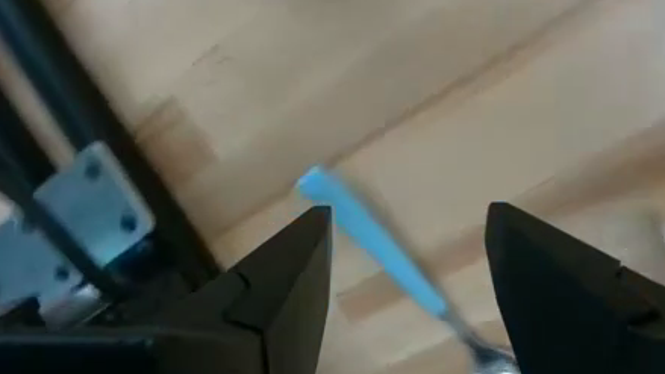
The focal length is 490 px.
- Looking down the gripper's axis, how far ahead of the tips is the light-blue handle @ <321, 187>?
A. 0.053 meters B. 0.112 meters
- B
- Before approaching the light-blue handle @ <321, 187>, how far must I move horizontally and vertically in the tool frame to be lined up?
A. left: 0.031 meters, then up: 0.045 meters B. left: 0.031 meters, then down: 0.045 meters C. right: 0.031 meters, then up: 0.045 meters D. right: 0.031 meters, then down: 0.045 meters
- B
